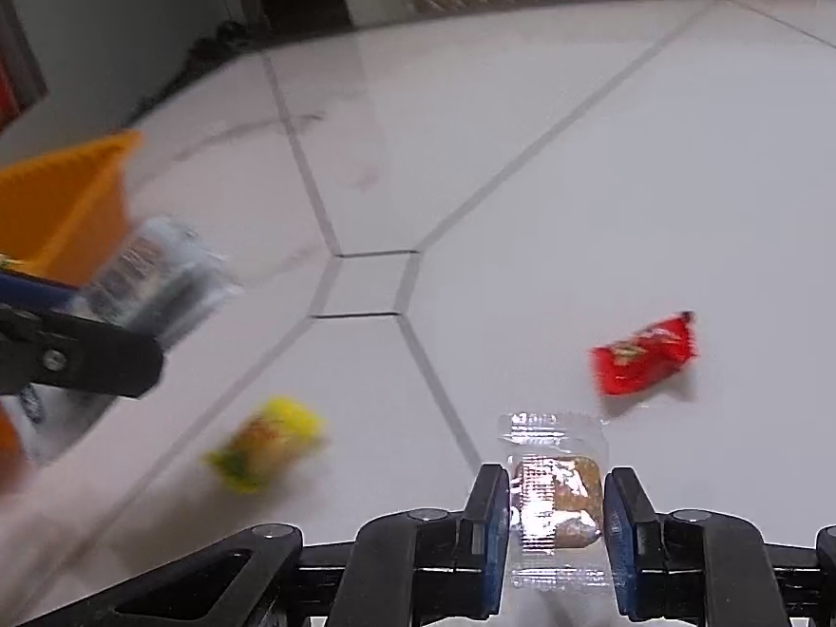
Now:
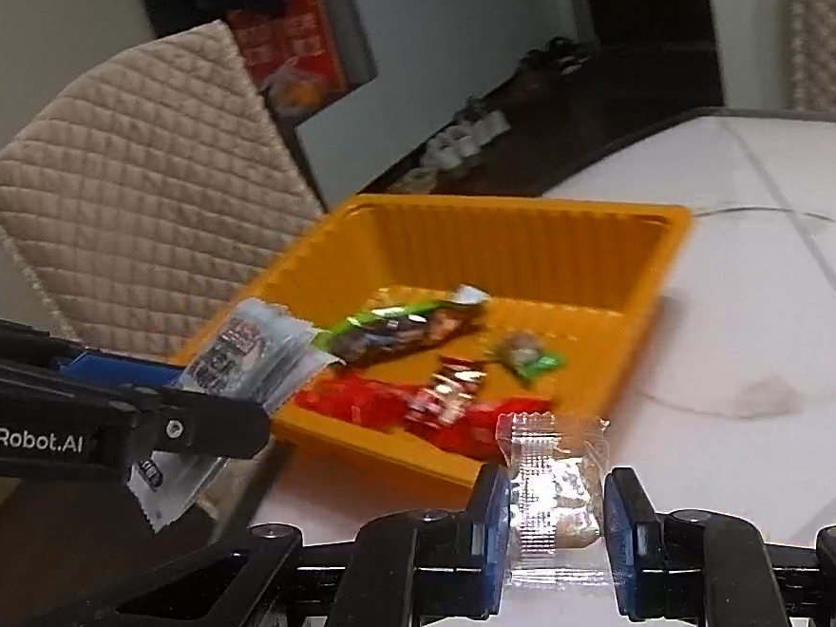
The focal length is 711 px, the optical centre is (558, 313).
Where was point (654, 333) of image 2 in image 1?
hidden
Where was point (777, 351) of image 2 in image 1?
[231, 246]
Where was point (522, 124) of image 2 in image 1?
hidden
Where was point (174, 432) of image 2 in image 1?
moved
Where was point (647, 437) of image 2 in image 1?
hidden
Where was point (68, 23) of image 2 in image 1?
out of view
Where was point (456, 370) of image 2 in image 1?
out of view
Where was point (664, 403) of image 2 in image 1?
hidden
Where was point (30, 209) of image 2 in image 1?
out of view
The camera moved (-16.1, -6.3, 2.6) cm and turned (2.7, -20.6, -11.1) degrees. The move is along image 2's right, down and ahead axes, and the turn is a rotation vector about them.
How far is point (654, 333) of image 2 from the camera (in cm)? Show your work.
Same point in image 1: hidden, so can't triangulate
Estimated depth ≈ 43.2 cm
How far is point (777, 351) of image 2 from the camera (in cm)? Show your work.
Same point in image 1: (231, 246)
Lens distortion: too large to triangulate
Estimated depth ≈ 39.5 cm
